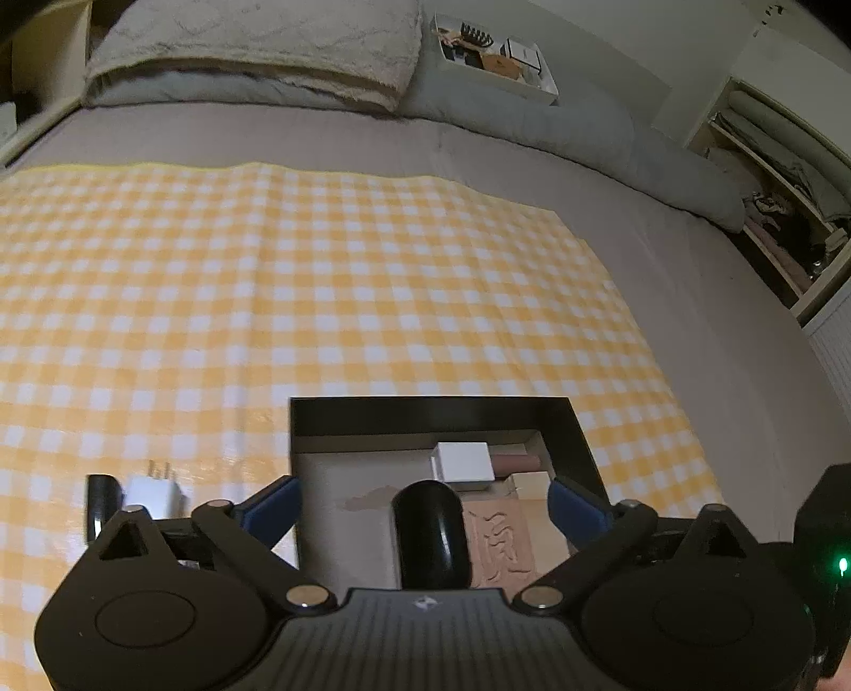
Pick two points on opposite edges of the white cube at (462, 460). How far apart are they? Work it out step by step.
Real size ≈ 3.5 cm
Endpoints: (462, 442), (462, 489)
Apparent size = 489 - 442 = 47 px
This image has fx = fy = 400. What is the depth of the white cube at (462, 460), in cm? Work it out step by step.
Distance from the camera = focal length · real size / apparent size = 400 · 3.5 / 47 = 29.8 cm
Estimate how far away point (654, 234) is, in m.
0.79
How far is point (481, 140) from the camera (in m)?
0.79
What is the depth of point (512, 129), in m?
0.82
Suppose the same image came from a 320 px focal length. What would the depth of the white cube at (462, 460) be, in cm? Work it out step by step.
Distance from the camera = focal length · real size / apparent size = 320 · 3.5 / 47 = 23.8 cm
